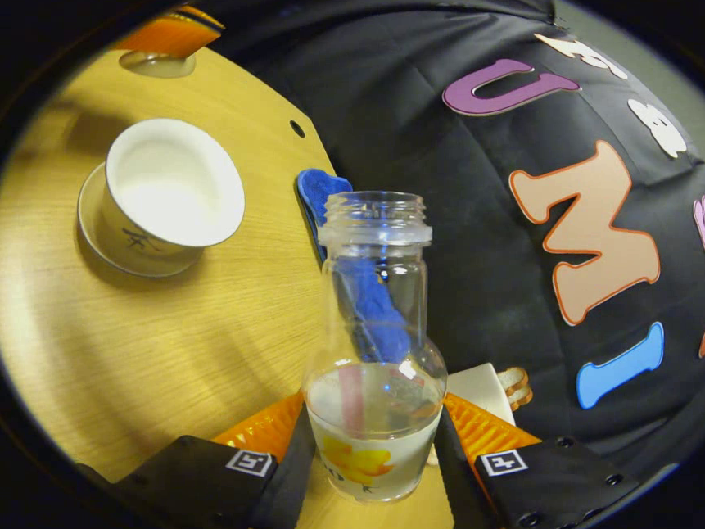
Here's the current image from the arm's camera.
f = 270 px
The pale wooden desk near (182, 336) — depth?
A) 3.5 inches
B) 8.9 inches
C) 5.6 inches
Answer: C
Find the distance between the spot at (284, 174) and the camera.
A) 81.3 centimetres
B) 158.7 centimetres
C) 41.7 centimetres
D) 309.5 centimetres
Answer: C
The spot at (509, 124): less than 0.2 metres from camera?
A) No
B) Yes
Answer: A
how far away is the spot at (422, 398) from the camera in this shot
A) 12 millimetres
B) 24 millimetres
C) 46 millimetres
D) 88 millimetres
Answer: D
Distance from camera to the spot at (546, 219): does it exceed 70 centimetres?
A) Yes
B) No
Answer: B
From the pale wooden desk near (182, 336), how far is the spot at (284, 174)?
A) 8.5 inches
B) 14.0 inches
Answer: B
